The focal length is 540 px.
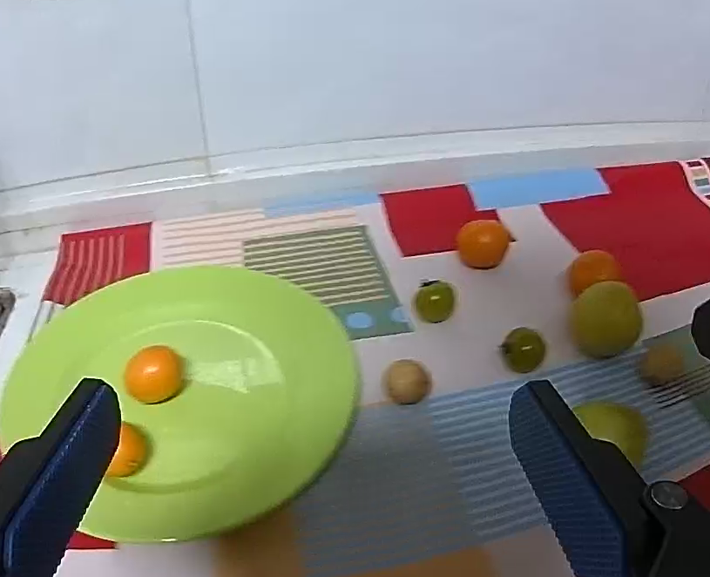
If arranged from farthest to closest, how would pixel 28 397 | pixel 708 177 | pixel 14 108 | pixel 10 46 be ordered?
pixel 708 177 > pixel 14 108 > pixel 10 46 > pixel 28 397

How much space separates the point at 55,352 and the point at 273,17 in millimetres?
307

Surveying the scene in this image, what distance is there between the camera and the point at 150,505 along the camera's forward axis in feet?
0.79

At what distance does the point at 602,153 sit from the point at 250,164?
371 millimetres

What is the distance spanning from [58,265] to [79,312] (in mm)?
89

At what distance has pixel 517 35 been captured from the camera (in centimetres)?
44.5

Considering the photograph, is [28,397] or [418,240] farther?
[418,240]

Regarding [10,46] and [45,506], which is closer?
[45,506]

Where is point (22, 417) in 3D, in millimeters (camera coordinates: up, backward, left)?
(-82, -269, 196)

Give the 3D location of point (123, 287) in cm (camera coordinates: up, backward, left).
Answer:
(-0.1, -37.0, 17.0)

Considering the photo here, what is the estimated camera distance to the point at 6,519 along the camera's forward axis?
0.210ft

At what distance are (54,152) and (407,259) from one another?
0.32m

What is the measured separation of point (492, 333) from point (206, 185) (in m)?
0.27

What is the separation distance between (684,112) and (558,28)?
231 mm

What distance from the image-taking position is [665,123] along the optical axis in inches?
21.43

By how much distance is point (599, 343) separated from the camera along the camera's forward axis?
320mm

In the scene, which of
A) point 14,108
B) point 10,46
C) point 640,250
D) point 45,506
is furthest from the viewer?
point 640,250

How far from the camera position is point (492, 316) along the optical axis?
1.228 ft

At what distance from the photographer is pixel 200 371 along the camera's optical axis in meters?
0.32

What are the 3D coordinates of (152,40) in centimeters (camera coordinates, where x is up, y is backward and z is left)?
(19.9, -37.8, 16.2)

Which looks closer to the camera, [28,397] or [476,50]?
[28,397]

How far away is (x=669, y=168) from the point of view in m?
0.53

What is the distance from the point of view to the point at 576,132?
51.9 centimetres
